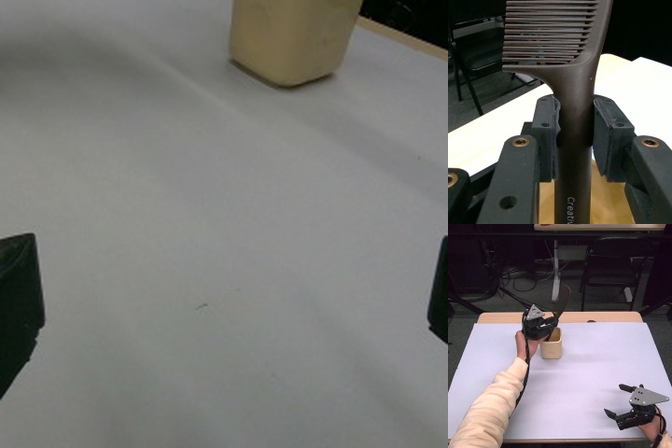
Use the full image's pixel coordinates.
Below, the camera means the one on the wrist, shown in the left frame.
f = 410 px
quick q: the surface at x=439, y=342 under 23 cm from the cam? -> Yes
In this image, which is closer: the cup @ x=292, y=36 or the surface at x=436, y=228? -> The surface at x=436, y=228
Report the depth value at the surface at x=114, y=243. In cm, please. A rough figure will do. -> 20 cm
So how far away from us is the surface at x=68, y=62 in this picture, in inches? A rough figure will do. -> 13 in
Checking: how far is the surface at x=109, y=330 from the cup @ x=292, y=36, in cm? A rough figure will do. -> 25 cm
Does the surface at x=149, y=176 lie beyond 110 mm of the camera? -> Yes
